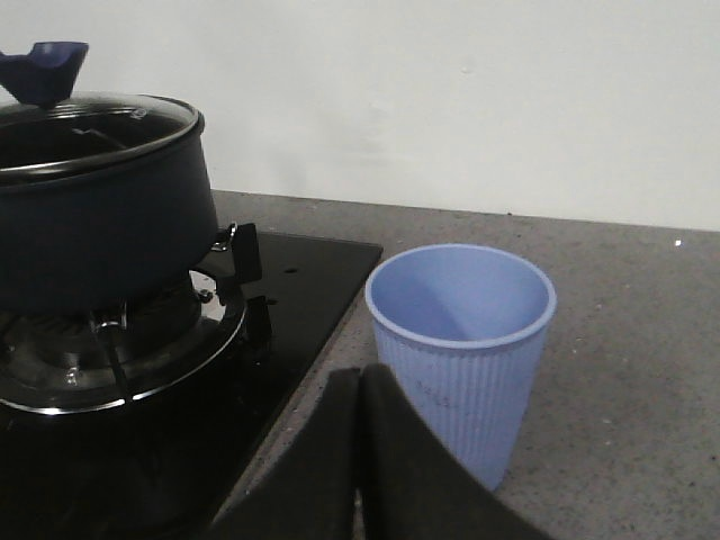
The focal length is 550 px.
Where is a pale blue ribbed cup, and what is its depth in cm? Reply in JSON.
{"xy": [462, 348], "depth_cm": 20.9}
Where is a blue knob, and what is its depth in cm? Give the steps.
Location: (44, 66)
Opposite edges: (44, 42), (44, 107)
Apparent size = 107 - 42 = 65 px
Real size ≈ 3.8 cm
Depth = focal length · real size / apparent size = 550 · 3.8 / 65 = 32.2 cm
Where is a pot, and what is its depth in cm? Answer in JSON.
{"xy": [101, 226], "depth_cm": 29.8}
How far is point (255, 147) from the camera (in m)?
0.61
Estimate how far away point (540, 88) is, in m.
0.48
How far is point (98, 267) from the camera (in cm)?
30.7
